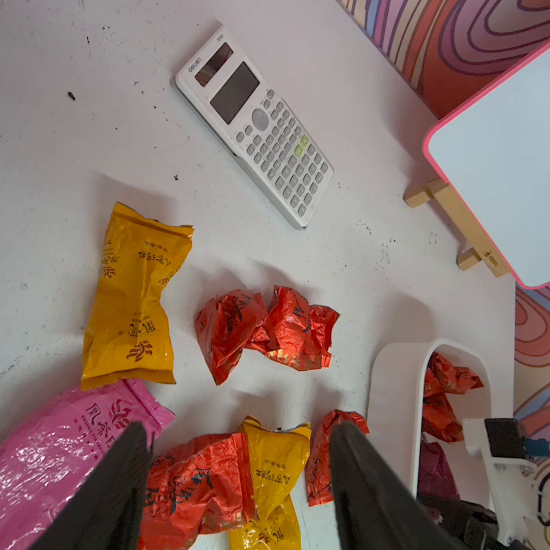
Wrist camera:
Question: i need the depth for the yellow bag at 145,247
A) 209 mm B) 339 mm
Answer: A)

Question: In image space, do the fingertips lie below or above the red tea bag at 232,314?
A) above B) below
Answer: B)

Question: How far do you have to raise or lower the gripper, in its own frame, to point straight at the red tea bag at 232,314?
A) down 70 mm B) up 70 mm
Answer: A)

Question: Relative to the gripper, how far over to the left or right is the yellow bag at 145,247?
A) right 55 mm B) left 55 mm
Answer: B)

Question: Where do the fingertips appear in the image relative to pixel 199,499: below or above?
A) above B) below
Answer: A)

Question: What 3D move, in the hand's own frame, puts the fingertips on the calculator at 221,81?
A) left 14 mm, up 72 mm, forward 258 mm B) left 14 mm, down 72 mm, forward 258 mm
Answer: A)

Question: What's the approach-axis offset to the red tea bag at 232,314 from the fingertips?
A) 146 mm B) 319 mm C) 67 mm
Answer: A)

